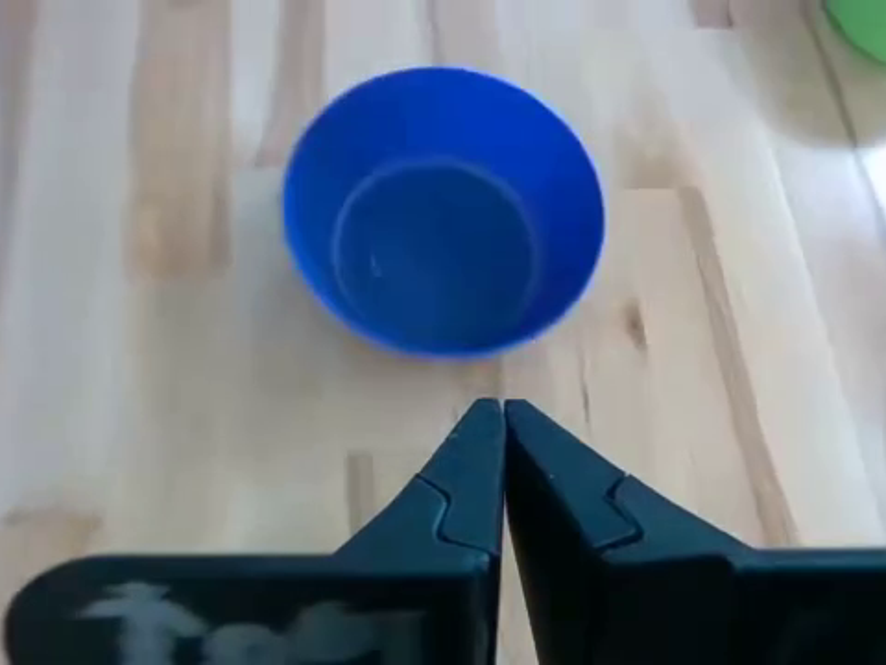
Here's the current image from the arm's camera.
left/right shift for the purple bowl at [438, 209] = left 0.8 in
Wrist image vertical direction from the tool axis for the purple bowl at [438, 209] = up
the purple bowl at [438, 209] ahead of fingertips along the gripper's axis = 6.8 in
